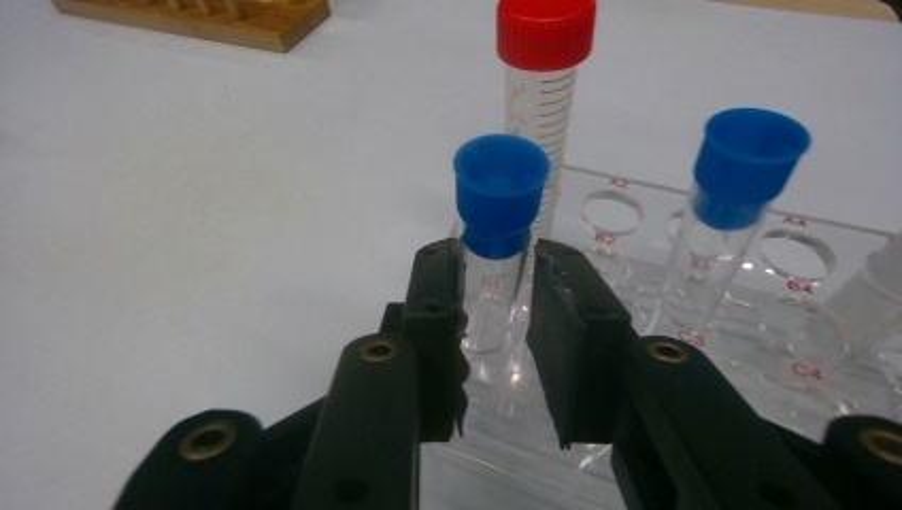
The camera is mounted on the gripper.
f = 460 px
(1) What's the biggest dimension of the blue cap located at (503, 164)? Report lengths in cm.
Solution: 2.1 cm.
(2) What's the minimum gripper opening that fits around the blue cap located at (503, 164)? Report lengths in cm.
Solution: 1.3 cm.
